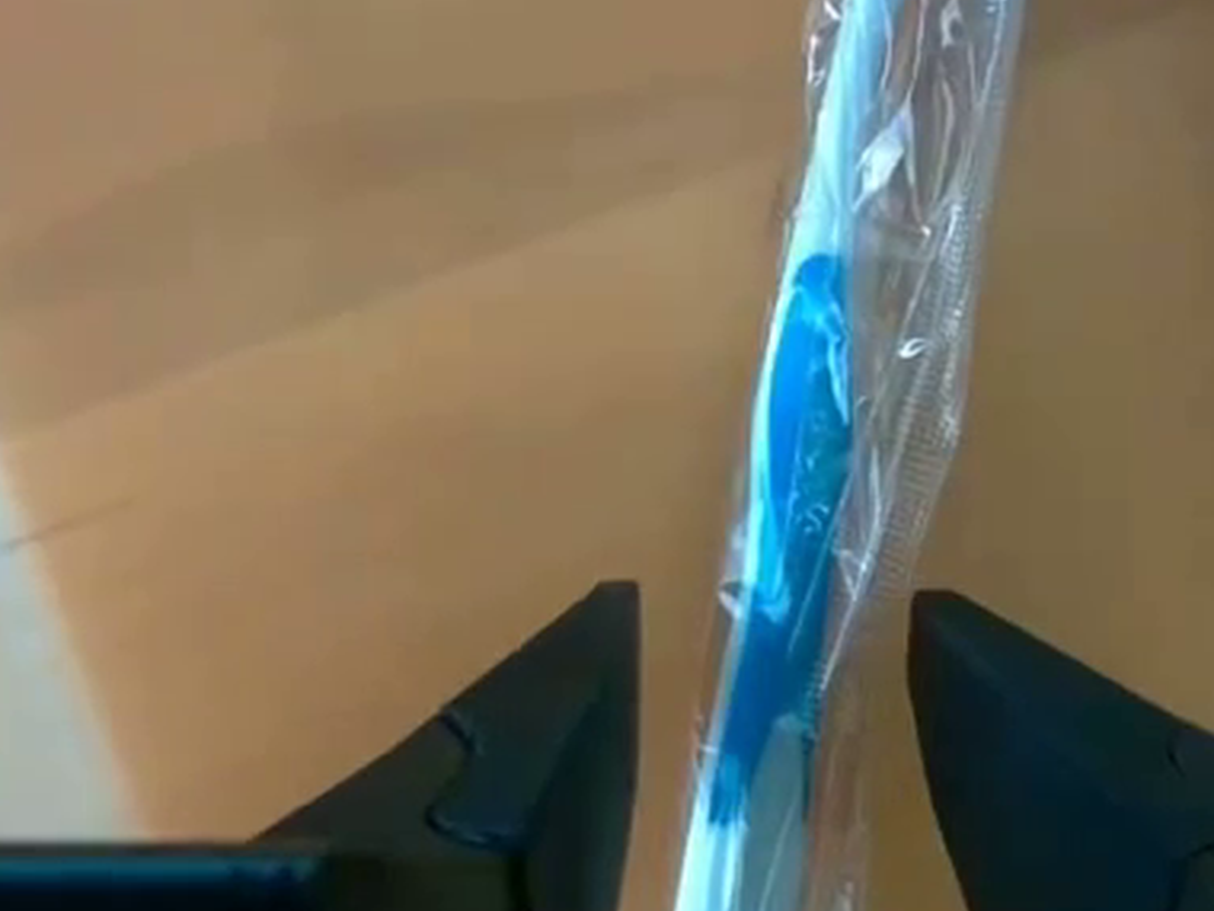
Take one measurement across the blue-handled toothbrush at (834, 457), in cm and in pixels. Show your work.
Physical span ≈ 2.2 cm
Opposite edges: (753, 445), (943, 475)
Apparent span = √((943 − 753)² + (475 − 445)²) = 192 px
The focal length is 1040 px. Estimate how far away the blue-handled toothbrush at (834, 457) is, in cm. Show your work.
Depth = focal length × physical span ÷ apparent span = 1040 × 2.2 ÷ 192 = 11.9 cm
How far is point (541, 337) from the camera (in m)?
0.120
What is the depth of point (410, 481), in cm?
11.8
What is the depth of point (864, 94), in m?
0.121
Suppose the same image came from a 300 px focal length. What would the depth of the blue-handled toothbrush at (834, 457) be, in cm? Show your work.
Depth = focal length × physical span ÷ apparent span = 300 × 2.2 ÷ 192 = 3.4 cm
